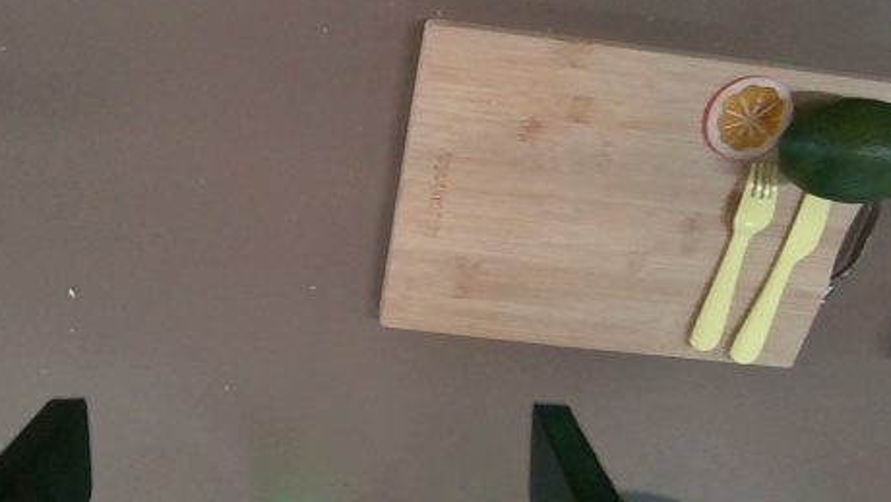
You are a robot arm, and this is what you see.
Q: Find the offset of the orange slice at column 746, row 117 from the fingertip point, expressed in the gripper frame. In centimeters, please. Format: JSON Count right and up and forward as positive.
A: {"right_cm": 27, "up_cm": 4, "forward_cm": 34}
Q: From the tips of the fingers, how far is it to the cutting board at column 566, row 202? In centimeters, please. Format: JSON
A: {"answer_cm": 39}
